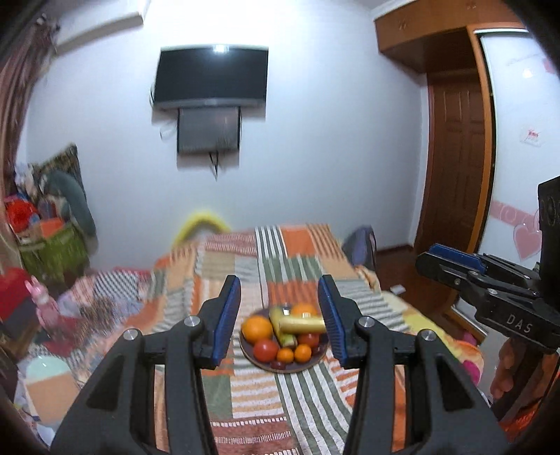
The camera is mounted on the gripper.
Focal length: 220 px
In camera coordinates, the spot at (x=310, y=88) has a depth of 1.32 m.
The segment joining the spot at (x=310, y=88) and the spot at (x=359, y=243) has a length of 1.23 m.
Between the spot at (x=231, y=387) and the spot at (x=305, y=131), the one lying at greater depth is the spot at (x=305, y=131).
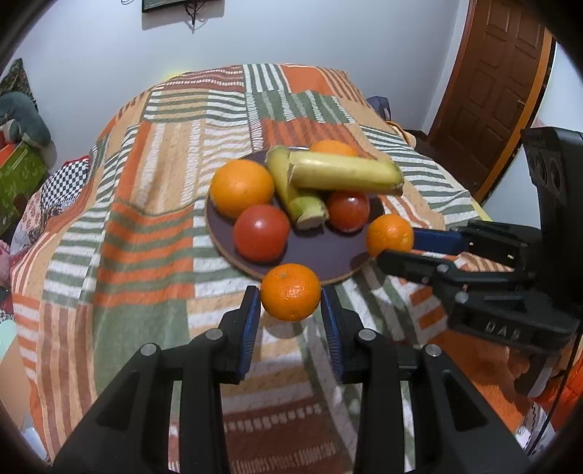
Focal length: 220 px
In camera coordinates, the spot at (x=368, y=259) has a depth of 0.20 m.
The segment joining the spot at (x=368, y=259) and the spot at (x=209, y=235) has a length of 0.15 m.
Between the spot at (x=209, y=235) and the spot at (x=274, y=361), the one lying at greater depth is the spot at (x=209, y=235).
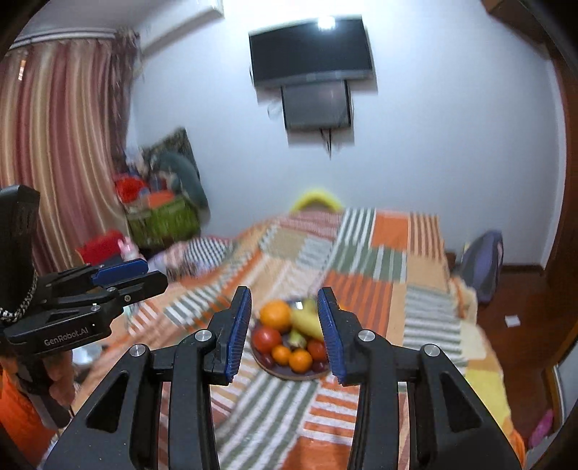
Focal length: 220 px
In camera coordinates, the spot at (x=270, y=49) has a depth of 1.00 m.
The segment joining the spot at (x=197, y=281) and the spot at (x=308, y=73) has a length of 1.22 m.
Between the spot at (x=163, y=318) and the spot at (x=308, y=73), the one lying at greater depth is the spot at (x=308, y=73).
